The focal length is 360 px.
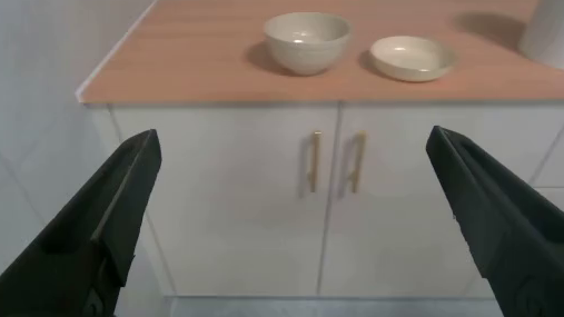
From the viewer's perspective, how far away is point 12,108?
0.434 m

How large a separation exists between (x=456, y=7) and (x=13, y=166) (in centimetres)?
97.3

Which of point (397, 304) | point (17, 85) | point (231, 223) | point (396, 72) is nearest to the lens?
point (17, 85)

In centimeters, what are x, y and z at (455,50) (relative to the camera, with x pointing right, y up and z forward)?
(33.3, 20.7, 70.1)

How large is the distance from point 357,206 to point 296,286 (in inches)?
13.68

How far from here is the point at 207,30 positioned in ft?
2.510

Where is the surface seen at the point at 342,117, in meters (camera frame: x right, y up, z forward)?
(0.100, 0.069, 0.607)

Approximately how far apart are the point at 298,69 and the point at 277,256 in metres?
0.488

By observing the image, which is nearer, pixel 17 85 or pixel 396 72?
pixel 17 85

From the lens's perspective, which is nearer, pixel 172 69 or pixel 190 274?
pixel 172 69

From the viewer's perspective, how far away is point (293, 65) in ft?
1.864

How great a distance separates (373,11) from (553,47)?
1.255 feet

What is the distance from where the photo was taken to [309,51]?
1.766ft

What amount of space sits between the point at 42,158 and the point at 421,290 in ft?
3.098

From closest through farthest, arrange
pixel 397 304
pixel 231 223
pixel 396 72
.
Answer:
pixel 396 72, pixel 231 223, pixel 397 304

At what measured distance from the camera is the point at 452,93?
1.876ft

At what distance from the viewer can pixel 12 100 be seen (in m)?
0.433

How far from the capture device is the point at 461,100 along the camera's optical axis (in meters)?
0.581

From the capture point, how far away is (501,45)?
2.369ft

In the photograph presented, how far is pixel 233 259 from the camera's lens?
34.98 inches

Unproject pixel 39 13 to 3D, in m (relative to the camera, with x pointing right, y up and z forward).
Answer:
(-0.330, 0.197, 0.474)

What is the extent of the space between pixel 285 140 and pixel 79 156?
0.343 metres

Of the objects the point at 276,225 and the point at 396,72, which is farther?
the point at 276,225
